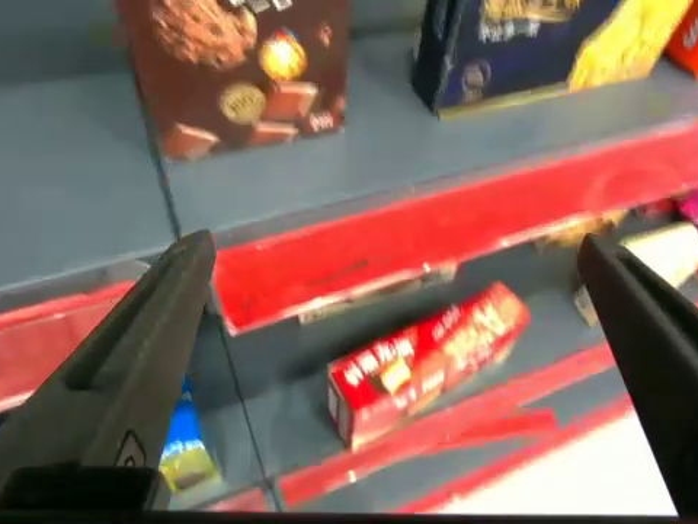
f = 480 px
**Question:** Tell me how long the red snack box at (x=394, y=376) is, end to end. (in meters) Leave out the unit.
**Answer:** 0.236

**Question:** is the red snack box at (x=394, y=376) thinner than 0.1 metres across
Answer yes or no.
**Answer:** yes

